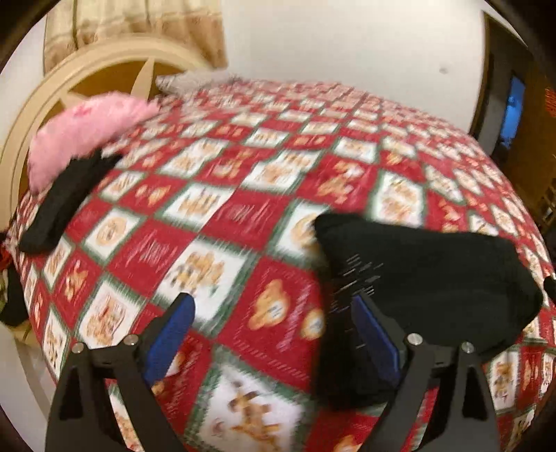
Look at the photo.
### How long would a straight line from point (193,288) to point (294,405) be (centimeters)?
13.4 cm

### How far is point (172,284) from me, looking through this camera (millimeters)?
187 mm

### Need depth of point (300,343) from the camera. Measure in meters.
0.149 m

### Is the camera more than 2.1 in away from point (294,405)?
yes

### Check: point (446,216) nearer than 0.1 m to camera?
no

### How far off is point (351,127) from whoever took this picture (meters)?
0.457 m

